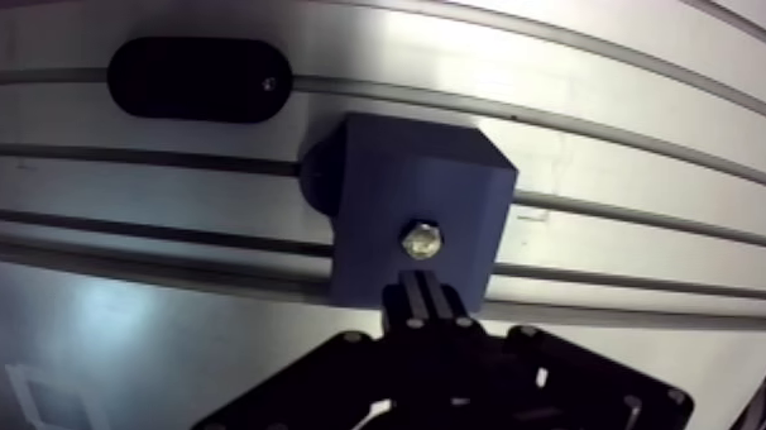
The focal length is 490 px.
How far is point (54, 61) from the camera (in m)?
0.241
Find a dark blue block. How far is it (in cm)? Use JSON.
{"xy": [397, 172], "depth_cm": 19.6}
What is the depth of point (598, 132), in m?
0.256
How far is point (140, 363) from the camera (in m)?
0.333
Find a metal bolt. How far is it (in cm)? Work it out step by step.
Location: (424, 238)
Edge pixels: (409, 255), (436, 227)
Apparent size = √((436 - 409)² + (255 - 227)²) = 39 px
True size ≈ 1.7 cm
Depth = focal length · true size / apparent size = 490 · 1.7 / 39 = 21.4 cm
